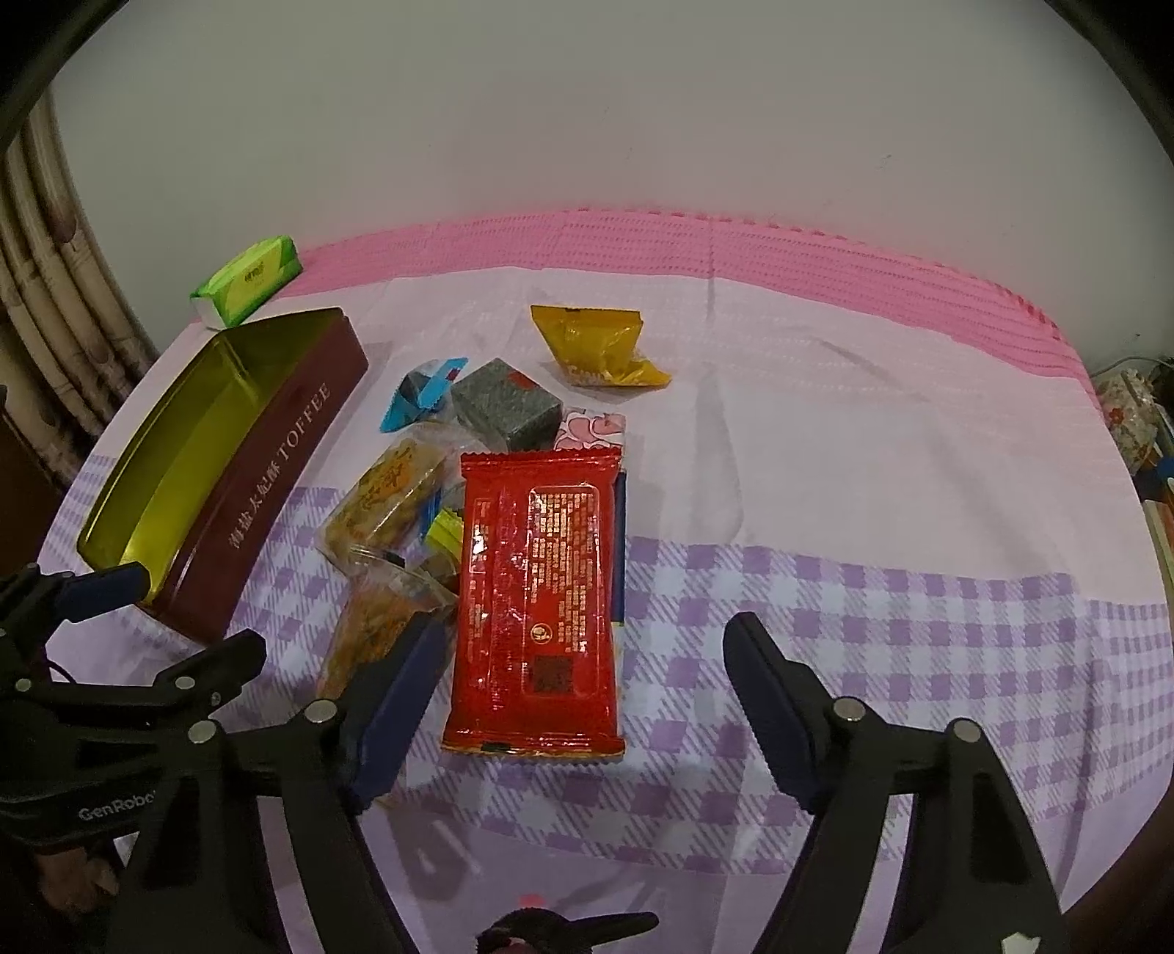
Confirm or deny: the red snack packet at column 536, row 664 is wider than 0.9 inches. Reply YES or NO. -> YES
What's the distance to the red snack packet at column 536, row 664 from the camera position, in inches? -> about 5.6 inches
